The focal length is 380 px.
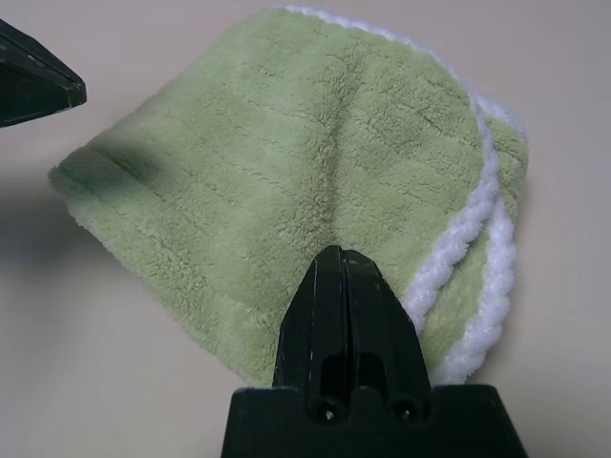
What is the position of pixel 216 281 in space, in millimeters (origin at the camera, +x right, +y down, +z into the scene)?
(-28, 16, 123)

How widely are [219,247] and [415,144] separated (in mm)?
80

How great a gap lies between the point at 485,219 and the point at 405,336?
67 millimetres

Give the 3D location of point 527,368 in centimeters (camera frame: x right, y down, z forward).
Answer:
(7.6, 4.6, 12.7)

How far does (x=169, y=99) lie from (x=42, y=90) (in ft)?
0.192

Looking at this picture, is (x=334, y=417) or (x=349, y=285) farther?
(x=349, y=285)

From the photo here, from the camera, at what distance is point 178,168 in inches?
5.59

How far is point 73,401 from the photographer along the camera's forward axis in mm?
131

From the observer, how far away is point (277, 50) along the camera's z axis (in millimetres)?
159

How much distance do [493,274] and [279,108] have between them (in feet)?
0.317

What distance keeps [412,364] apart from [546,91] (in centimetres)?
22.0

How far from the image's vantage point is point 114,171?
0.141 m

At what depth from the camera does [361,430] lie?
56mm

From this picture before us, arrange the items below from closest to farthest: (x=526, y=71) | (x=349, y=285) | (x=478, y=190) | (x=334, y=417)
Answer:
(x=334, y=417) → (x=349, y=285) → (x=478, y=190) → (x=526, y=71)

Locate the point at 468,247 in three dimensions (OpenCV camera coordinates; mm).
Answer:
(56, 5, 126)

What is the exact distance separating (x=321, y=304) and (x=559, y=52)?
0.262m

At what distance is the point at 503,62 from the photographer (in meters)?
0.241

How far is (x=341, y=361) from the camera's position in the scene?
7.8cm

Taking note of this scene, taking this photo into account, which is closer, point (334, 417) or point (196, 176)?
point (334, 417)

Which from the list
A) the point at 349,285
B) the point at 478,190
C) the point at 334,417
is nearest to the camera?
the point at 334,417

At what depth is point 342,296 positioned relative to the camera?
0.094 meters

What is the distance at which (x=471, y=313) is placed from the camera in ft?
0.381

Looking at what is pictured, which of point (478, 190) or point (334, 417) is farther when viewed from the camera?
point (478, 190)
